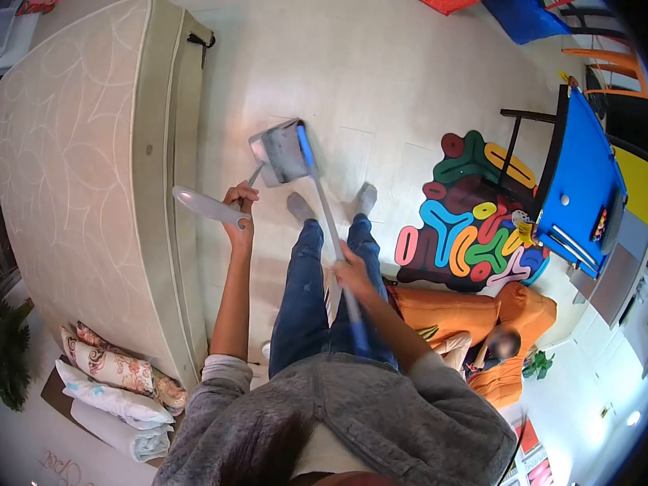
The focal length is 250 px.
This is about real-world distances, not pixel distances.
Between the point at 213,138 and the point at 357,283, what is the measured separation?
854 mm

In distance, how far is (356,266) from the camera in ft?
1.692

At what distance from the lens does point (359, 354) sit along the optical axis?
1.374 feet

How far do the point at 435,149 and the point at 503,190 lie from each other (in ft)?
1.437

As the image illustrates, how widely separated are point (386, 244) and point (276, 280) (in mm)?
562

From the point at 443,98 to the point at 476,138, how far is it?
0.243 meters

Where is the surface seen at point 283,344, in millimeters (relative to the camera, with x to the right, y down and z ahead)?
(-86, 227, 518)

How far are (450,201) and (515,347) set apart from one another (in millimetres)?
1157

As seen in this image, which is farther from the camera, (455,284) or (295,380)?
(455,284)

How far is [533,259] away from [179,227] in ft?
6.697

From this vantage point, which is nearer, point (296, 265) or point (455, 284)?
point (296, 265)

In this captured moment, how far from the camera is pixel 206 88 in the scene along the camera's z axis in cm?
79.2

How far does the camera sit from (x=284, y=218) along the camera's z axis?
107.6 centimetres

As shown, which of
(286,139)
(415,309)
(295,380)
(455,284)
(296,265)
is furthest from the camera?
(455,284)

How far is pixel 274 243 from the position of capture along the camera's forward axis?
43.71 inches

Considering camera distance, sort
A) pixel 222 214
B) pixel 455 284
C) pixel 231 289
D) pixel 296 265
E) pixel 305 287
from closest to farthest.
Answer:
pixel 222 214 → pixel 231 289 → pixel 305 287 → pixel 296 265 → pixel 455 284

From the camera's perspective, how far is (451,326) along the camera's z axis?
114.1 cm

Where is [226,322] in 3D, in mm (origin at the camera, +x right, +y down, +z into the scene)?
(-155, 130, 363)

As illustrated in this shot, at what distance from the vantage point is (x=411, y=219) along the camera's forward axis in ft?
3.728

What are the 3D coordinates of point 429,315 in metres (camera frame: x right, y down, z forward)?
(0.523, 0.356, 1.115)

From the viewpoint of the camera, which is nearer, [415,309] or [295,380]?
[295,380]

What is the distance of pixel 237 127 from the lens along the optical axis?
90.4cm

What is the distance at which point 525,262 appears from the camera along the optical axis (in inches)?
48.57
